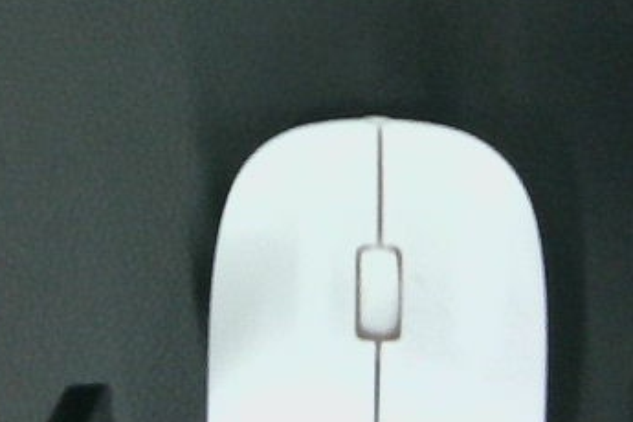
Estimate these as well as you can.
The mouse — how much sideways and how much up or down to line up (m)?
0.001 m to the right and 0.010 m up, roughly.
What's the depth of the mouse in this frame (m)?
I'd estimate 0.144 m.
